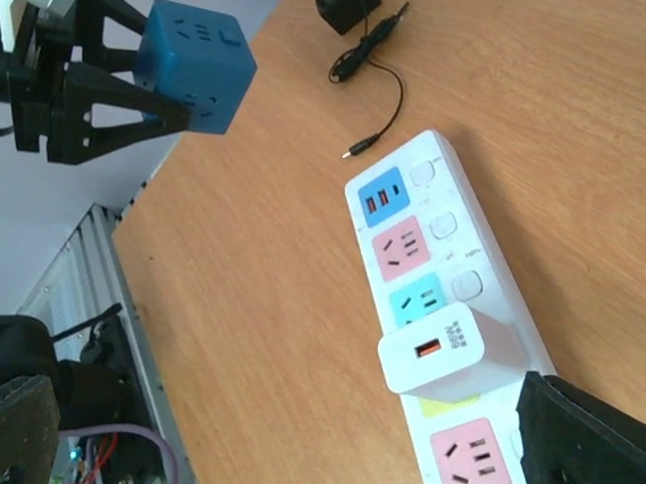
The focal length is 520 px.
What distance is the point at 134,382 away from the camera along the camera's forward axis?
49.4 centimetres

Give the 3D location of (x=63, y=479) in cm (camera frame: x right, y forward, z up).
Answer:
(-24.6, 48.2, -22.5)

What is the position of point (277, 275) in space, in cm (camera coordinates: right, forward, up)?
(-3.8, 43.7, -2.7)

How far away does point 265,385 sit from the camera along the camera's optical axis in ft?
1.323

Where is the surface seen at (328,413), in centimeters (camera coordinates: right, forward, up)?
(0.3, 36.0, -11.6)

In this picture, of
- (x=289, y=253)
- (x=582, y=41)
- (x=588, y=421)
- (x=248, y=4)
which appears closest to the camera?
(x=588, y=421)

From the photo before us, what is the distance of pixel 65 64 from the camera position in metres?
0.284

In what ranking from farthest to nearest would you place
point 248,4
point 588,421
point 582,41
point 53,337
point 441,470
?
point 248,4 → point 53,337 → point 582,41 → point 441,470 → point 588,421

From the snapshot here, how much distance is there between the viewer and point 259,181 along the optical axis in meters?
0.497

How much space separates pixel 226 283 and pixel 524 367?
0.939 feet

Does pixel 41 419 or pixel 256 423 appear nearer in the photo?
pixel 41 419

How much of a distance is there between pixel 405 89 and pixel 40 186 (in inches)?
19.89

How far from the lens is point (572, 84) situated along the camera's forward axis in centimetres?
32.9

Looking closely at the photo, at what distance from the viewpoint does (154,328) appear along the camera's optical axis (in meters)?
0.525

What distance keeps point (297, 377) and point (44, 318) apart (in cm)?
47.0

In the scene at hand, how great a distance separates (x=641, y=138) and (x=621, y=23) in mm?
82

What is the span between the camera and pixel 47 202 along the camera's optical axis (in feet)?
2.225

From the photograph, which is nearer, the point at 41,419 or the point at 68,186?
the point at 41,419

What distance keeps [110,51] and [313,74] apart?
21.6 centimetres

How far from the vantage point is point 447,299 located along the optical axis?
0.984 ft

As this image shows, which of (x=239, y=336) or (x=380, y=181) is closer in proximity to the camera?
(x=380, y=181)

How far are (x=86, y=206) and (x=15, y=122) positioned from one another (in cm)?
45.7

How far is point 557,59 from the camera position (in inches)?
13.43
